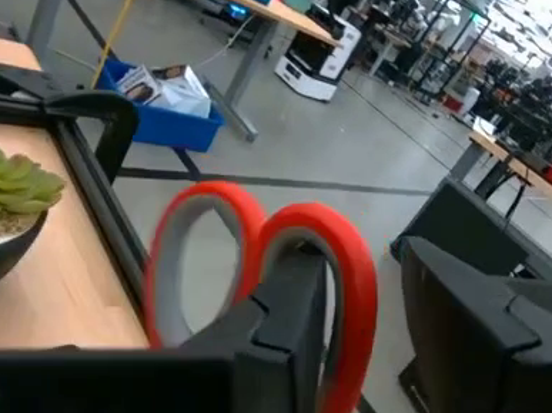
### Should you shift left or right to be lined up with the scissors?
Going by the photo, left.

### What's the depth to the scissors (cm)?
10.3 cm.

